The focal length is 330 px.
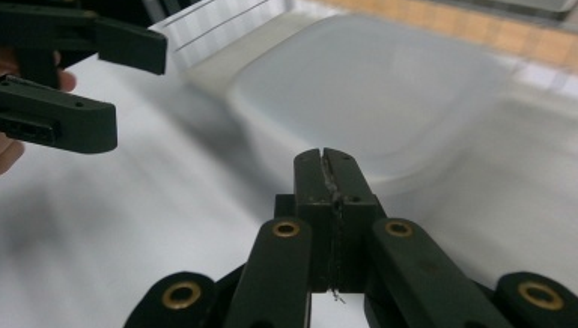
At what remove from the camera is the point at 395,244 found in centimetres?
6.5

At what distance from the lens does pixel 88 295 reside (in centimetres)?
20.5

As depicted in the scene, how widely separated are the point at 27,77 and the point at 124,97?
0.16 metres

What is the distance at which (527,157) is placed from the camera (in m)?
0.19

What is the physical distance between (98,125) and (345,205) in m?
0.12

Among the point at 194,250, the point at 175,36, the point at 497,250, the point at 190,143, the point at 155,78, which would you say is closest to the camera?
the point at 497,250

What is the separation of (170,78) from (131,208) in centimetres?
16.5

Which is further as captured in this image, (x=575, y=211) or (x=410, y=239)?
(x=575, y=211)

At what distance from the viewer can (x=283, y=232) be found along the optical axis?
71 mm

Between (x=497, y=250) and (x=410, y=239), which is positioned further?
(x=497, y=250)

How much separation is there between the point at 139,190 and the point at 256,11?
28.3 centimetres

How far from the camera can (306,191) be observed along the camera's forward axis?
0.08m

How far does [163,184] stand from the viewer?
10.02 inches

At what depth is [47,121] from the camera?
14.0 centimetres

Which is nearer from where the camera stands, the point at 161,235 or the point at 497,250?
the point at 497,250

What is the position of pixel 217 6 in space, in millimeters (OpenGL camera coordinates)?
(-98, 217, -447)

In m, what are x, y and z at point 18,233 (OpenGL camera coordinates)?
(-0.203, -0.053, -0.247)

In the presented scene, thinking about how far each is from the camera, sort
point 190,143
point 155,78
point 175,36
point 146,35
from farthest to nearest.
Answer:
point 175,36, point 155,78, point 190,143, point 146,35

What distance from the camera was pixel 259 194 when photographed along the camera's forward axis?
0.759 ft

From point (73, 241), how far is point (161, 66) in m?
0.14

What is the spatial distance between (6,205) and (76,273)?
0.365ft

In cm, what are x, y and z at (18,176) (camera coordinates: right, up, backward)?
(-23.8, -1.1, -29.0)

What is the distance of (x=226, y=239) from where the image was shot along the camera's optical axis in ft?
0.70
